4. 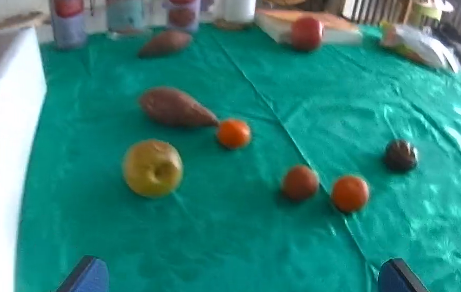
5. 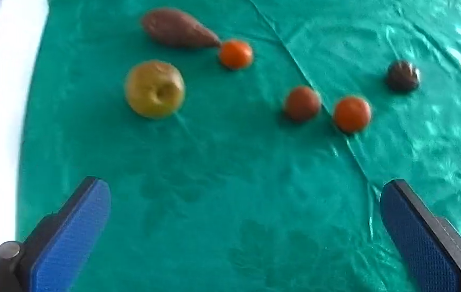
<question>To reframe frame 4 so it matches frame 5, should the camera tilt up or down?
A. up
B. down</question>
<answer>B</answer>
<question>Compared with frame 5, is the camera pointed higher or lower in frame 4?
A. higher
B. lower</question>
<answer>A</answer>
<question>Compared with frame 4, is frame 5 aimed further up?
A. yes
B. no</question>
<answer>B</answer>
